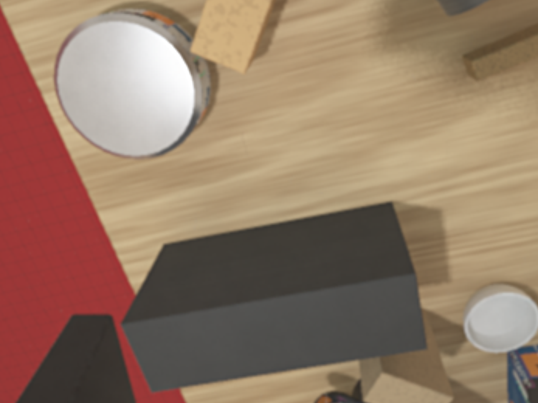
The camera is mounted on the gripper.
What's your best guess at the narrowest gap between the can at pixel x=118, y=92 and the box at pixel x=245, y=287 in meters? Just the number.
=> 0.074
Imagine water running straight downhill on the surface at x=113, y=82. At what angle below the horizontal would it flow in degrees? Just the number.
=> 0
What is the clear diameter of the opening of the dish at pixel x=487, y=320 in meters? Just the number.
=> 0.051
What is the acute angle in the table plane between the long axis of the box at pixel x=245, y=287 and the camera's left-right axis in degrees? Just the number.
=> 14
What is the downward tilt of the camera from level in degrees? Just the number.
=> 64
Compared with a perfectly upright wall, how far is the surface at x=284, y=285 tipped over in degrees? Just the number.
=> 0
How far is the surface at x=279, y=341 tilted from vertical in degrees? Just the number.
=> 90
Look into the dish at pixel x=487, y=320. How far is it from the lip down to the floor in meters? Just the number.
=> 0.014
